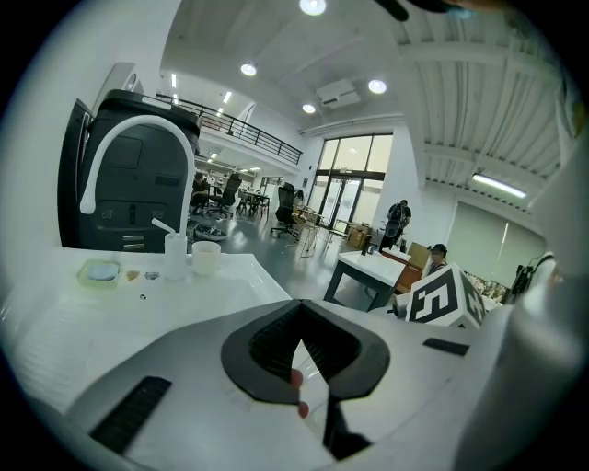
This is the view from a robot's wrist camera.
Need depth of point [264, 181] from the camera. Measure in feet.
18.0
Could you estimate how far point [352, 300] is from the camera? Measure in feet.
3.5
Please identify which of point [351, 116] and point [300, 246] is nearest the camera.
point [300, 246]
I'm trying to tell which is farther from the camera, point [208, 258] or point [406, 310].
point [208, 258]
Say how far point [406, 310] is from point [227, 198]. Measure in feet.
11.1
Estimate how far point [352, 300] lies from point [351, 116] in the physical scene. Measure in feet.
18.9
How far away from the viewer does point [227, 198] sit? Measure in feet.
9.5
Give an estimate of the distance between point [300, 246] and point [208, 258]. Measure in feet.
7.4
